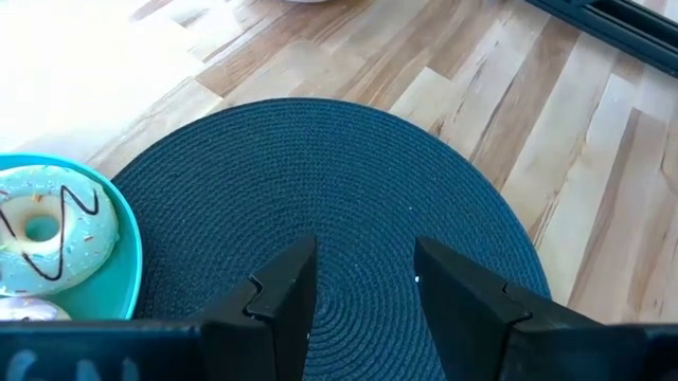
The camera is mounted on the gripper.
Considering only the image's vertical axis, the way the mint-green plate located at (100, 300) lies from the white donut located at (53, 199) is down.
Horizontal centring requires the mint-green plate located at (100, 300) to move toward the right.
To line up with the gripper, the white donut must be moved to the right in this image.
